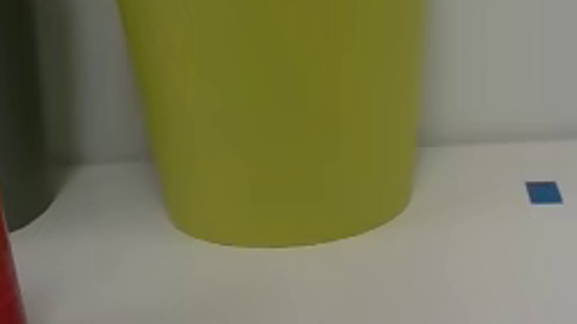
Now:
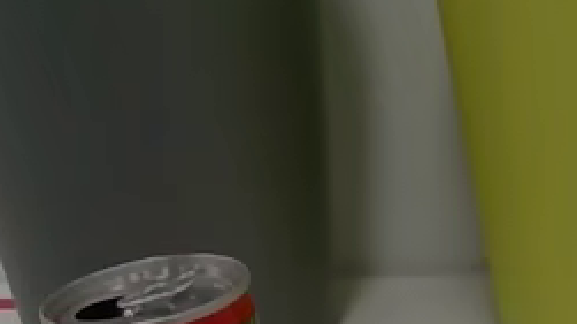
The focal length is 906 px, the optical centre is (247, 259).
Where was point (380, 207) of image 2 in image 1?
[82, 112]
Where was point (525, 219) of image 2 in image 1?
[167, 116]
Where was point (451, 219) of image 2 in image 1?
[135, 120]
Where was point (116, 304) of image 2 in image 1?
out of view
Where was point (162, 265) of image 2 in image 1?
out of view
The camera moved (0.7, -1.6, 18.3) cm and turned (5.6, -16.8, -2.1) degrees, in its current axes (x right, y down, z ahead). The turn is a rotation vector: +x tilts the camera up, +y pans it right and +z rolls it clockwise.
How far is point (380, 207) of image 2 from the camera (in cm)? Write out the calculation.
Same point in image 1: (82, 112)
Lens distortion: small
With the camera's turn undone = (82, 112) rotated by (-5.6, 16.8, 2.1) degrees = (354, 202)
Parallax in x = 354 − 380 = -26 px
Pixels from centre = 354 − 247 = 107 px
Depth = (focal length × move right − pixels from centre × move ahead) / parallax = (906 × 0.7 − 107 × 18.3) / (-26) = (634.2 − 1958.1) / (-26) = -1323.9 / (-26) = 50.9 cm
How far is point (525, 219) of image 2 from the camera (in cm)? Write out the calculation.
Same point in image 1: (167, 116)
Lens distortion: small
With the camera's turn undone = (167, 116) rotated by (-5.6, 16.8, 2.1) degrees = (439, 207)
Parallax in x = 439 − 525 = -86 px
Pixels from centre = 439 − 247 = 192 px
Depth = (focal length × move right − pixels from centre × move ahead) / parallax = (906 × 0.7 − 192 × 18.3) / (-86) = (634.2 − 3513.6) / (-86) = -2879.4 / (-86) = 33.5 cm
